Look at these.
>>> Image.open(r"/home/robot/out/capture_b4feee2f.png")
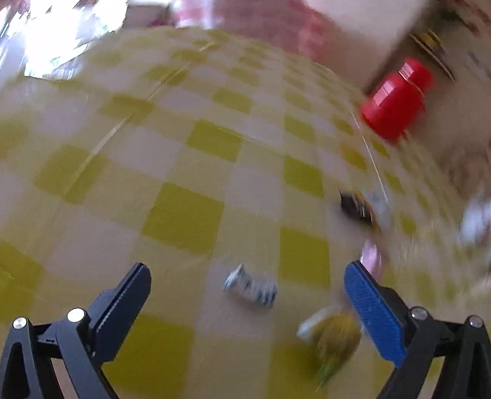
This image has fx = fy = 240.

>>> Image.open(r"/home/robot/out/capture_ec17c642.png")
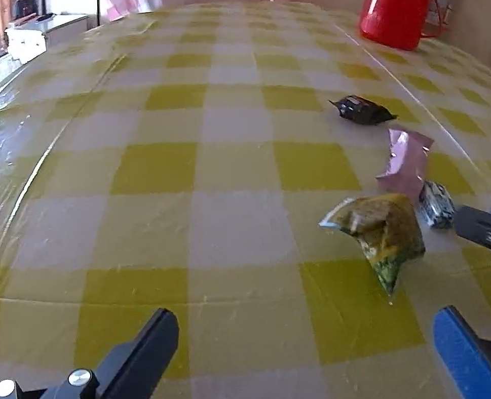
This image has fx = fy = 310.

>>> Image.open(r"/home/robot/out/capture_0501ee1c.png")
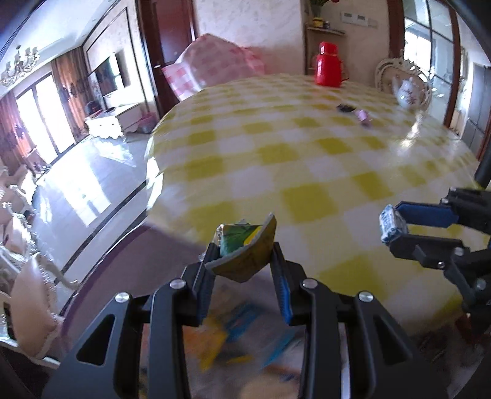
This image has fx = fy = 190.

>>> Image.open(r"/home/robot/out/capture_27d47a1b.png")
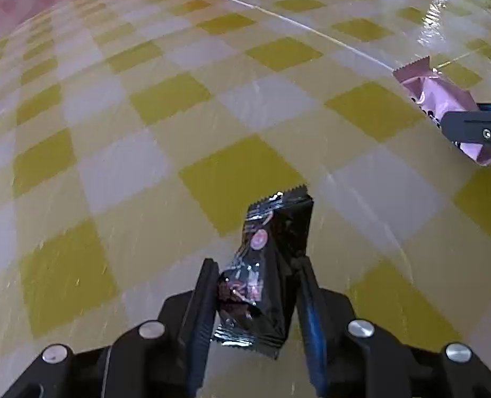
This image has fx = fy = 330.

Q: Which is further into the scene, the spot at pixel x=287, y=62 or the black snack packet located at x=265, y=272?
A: The spot at pixel x=287, y=62.
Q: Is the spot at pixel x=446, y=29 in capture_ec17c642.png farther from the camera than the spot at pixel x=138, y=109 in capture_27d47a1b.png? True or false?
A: True.
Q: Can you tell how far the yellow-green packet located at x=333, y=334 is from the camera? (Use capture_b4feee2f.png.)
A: 138mm.
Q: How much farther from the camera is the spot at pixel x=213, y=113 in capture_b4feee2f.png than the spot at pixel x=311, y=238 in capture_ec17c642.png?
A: 118mm.
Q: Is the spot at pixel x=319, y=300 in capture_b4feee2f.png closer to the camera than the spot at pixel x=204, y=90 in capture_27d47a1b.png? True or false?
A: True.
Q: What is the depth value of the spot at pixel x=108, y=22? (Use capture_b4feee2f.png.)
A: 2128mm.
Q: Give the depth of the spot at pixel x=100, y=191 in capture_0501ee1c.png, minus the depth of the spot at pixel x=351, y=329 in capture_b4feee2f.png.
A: 1497mm.
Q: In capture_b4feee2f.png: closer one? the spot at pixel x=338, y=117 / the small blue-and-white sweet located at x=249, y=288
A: The small blue-and-white sweet located at x=249, y=288.
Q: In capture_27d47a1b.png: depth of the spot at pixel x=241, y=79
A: 251mm.
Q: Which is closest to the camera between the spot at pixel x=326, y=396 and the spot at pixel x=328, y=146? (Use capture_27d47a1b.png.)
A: The spot at pixel x=326, y=396.
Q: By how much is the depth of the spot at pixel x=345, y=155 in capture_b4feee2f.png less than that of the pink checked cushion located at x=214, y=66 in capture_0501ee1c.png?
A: 687mm.
